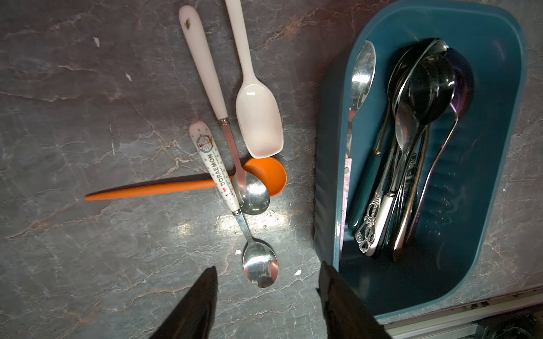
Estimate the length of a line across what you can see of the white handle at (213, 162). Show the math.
Physical size ~ 8.2 cm
Opposite edges: (194, 122), (237, 210)
Apparent size = sqrt((237 - 194)**2 + (210 - 122)**2) = 98 px
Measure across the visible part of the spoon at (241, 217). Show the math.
Physical size ~ 17.4 cm
Opposite edges: (203, 122), (269, 286)
Apparent size = sqrt((269 - 203)**2 + (286 - 122)**2) = 177 px
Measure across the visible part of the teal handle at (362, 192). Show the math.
Physical size ~ 8.4 cm
Opposite edges: (351, 230), (375, 155)
Apparent size = sqrt((375 - 351)**2 + (230 - 155)**2) = 79 px
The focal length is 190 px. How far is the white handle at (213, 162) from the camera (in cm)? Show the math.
Depth = focal length * physical size / apparent size = 190 * 8.2 / 98 = 15.9 cm
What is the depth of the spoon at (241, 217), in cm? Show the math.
Depth = focal length * physical size / apparent size = 190 * 17.4 / 177 = 18.7 cm
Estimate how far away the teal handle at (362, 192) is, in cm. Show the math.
Depth = focal length * physical size / apparent size = 190 * 8.4 / 79 = 20.2 cm
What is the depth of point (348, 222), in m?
0.223
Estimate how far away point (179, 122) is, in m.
0.169
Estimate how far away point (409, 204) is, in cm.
22.0
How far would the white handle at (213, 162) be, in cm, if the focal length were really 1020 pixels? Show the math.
Depth = focal length * physical size / apparent size = 1020 * 8.2 / 98 = 85.3 cm
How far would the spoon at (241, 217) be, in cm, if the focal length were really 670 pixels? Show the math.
Depth = focal length * physical size / apparent size = 670 * 17.4 / 177 = 65.9 cm
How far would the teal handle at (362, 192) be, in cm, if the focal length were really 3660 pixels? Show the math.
Depth = focal length * physical size / apparent size = 3660 * 8.4 / 79 = 389.2 cm
